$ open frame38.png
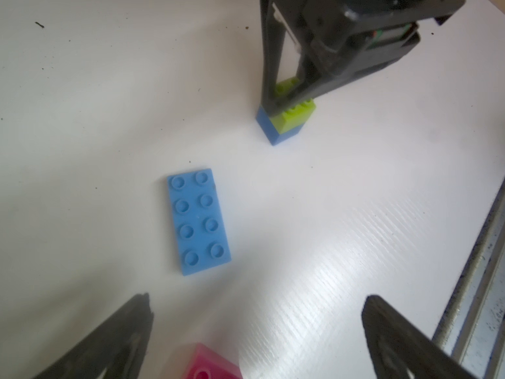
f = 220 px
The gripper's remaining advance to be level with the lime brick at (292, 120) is 4.7 in.
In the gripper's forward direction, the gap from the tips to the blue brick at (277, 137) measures 4.9 in.
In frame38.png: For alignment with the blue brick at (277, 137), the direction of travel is right.
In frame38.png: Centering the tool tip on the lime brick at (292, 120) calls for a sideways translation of 1.2 in right.
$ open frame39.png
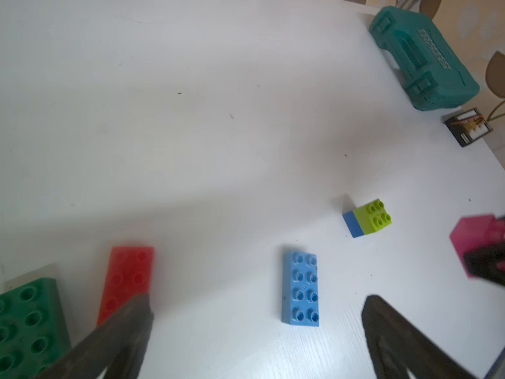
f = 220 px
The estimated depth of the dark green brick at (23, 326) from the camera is 5.7 in.
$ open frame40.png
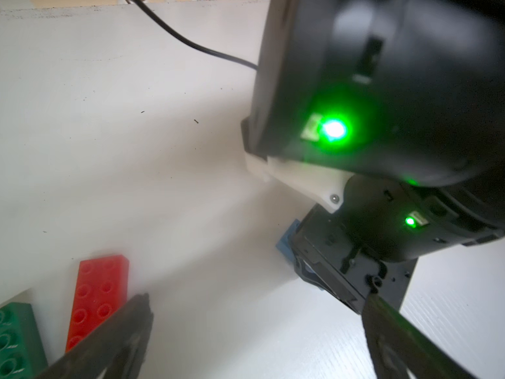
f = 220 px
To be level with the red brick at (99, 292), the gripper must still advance 2.1 in.
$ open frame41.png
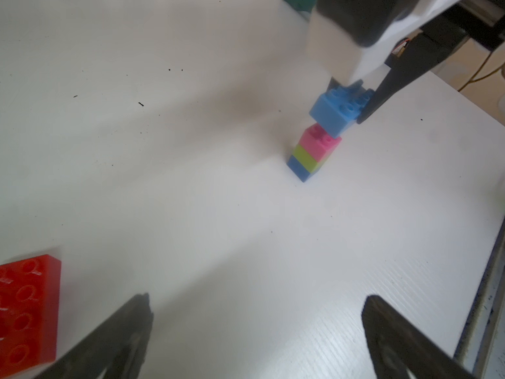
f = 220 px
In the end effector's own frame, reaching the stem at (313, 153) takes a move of 2.4 in right, 0.3 in up and 6.4 in forward.
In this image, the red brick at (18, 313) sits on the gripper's left.
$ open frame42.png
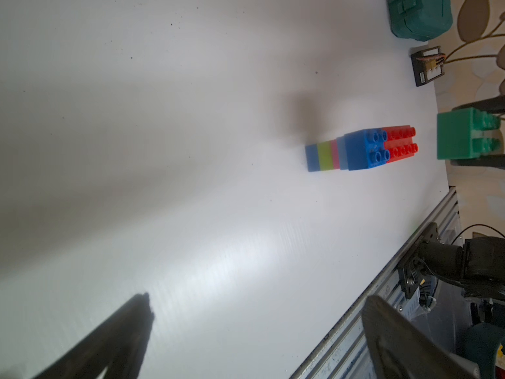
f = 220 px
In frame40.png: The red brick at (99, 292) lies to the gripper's left.
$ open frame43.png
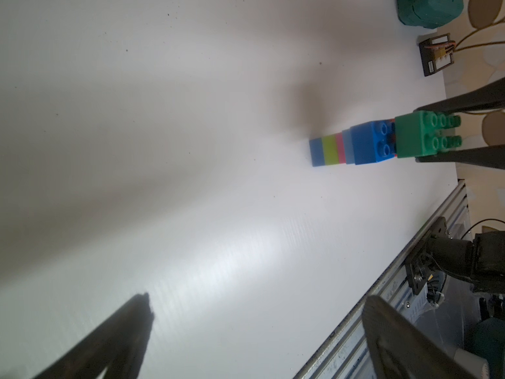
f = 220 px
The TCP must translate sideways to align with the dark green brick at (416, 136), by 5.0 in right.
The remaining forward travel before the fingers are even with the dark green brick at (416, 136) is 4.3 in.
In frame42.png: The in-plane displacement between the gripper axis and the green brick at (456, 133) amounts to 5.7 in right and 1.8 in up.
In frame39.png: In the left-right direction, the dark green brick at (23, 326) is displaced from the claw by 6.1 in left.
